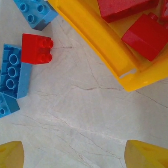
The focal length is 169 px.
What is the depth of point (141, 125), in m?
0.182
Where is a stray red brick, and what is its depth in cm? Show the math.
Location: (36, 49)
Edges: (21, 48), (50, 51)
Span in the image = sqrt((50 - 21)**2 + (51 - 48)**2) = 29 px
Real span ~ 3.4 cm
Distance = focal length * real span / span in the image = 169 * 3.4 / 29 = 19.8 cm
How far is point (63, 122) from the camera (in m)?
0.218
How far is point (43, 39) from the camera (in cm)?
18.3
